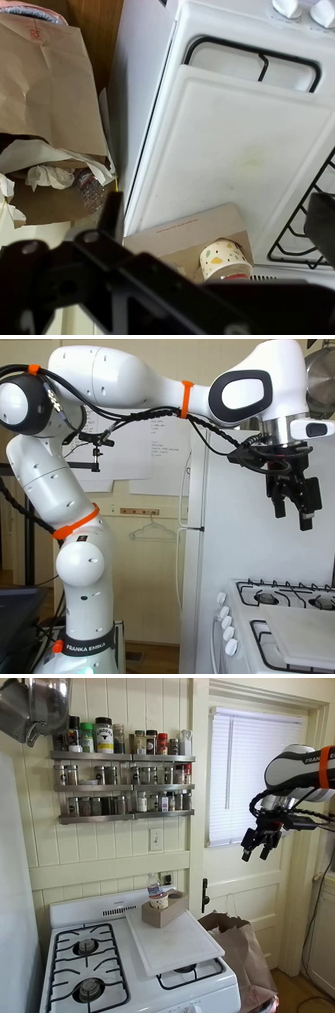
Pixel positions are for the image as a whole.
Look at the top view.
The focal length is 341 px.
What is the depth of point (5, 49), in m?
0.665
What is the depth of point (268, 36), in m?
0.463
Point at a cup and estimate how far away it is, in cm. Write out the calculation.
Pixel: (220, 256)
Edges: (199, 260), (245, 258)
Apparent size = √((245 − 199)² + (260 − 258)²) = 46 px
True size ≈ 7.7 cm
Depth = focal length × true size / apparent size = 341 × 7.7 / 46 = 57.1 cm
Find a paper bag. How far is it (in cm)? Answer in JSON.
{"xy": [45, 93], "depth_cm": 67.0}
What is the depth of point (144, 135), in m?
0.554
